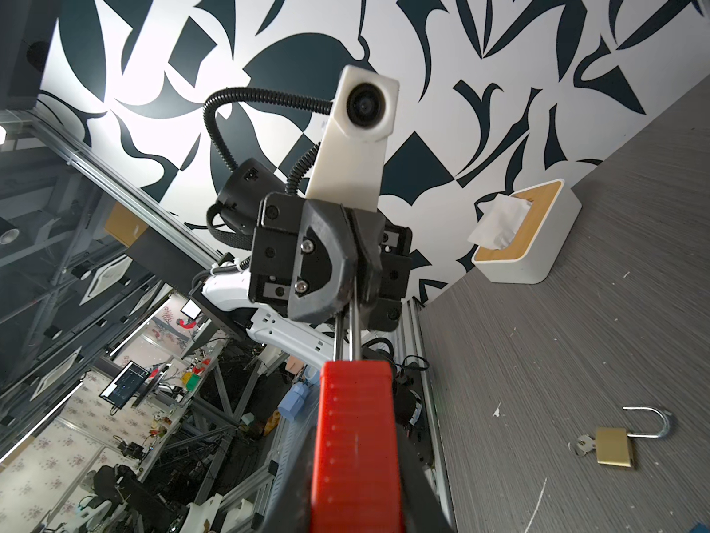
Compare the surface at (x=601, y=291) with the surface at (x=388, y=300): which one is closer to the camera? surface at (x=388, y=300)
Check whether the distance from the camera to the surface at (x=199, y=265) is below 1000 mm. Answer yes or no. yes
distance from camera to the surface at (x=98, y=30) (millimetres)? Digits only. 578
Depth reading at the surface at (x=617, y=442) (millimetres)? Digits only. 292
